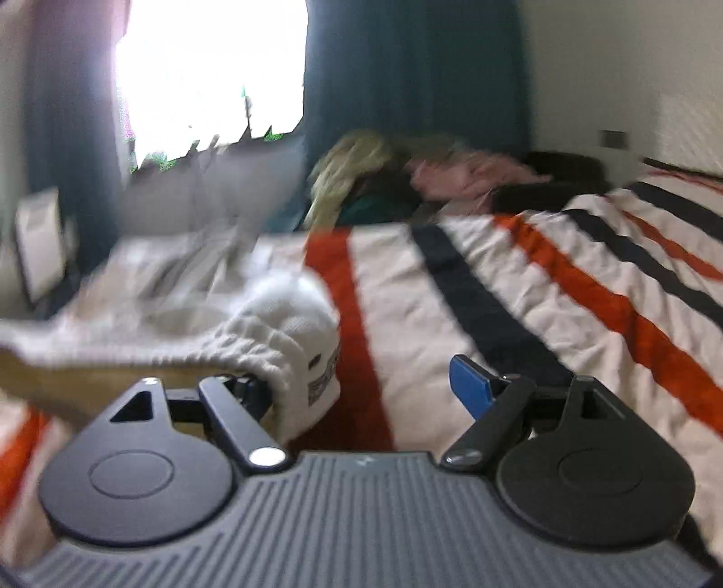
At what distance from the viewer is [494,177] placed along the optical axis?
1325mm

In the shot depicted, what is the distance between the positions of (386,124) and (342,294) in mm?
1393

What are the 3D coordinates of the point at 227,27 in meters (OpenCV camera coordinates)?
(-0.826, -1.503, 1.422)

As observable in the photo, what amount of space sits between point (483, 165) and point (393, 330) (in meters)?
1.220

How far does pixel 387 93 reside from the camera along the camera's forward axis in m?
1.559

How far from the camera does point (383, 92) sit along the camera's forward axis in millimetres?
1553

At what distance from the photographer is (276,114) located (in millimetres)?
1692

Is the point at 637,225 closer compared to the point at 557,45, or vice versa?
the point at 637,225

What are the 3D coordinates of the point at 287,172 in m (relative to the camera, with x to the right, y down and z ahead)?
(-0.444, -0.606, 1.730)

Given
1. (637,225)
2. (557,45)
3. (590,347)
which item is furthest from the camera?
(557,45)

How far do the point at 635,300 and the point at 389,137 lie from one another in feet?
4.729

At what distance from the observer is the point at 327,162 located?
1.520 m

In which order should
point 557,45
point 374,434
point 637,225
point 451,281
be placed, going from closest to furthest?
point 374,434 → point 451,281 → point 637,225 → point 557,45

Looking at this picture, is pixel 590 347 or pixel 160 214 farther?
pixel 160 214

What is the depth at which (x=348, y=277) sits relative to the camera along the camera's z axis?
0.570 metres

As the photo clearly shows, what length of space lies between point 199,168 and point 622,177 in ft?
6.936

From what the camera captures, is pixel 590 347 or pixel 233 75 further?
pixel 233 75

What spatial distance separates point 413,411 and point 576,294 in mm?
331

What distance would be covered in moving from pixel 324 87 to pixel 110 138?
51.10 inches

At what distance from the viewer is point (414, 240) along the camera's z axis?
0.662 metres

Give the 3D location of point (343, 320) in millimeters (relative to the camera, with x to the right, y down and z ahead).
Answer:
(-34, 47, 449)

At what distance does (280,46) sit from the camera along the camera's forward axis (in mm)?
1532

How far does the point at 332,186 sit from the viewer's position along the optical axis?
138.0cm
